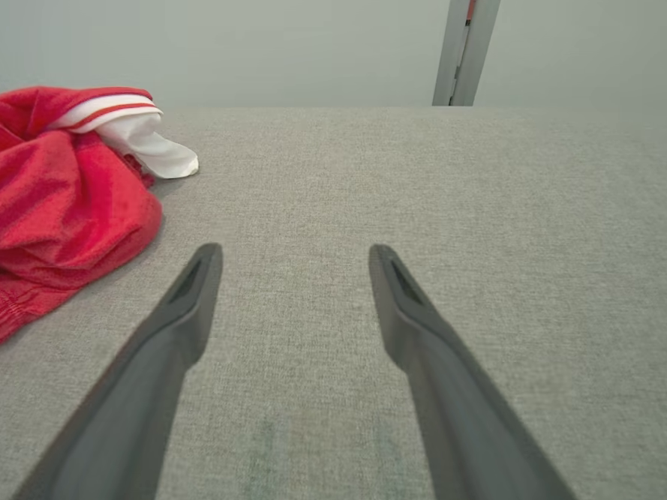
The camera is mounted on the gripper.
i need the depth for the spot at (298, 474)
(in centimetres)
14.6 cm.
i need the depth for the spot at (406, 297)
(in centimetres)
8.7 cm.
i need the depth for the spot at (275, 351)
(in centimetres)
17.8 cm.
